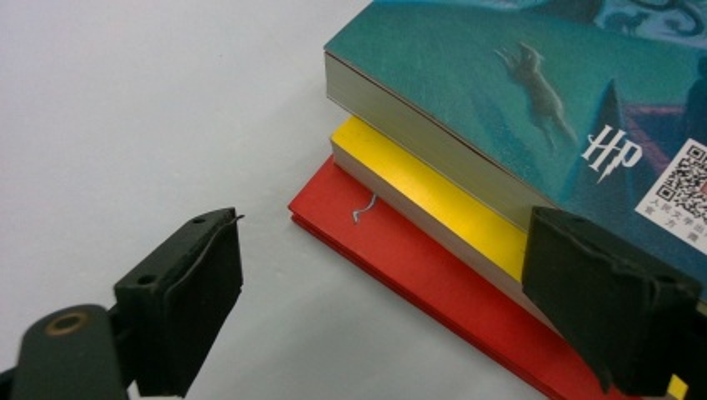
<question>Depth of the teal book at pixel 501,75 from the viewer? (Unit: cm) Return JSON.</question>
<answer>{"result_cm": 9.9}</answer>
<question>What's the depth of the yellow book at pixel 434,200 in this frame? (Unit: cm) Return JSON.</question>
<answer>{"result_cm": 11.3}</answer>
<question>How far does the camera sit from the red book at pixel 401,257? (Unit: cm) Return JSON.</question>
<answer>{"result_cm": 12.4}</answer>
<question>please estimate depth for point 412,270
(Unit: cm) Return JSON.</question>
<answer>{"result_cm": 12.2}</answer>
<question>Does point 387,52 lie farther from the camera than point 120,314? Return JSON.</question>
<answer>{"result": true}</answer>
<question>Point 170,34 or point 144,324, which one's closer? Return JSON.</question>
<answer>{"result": "point 144,324"}</answer>
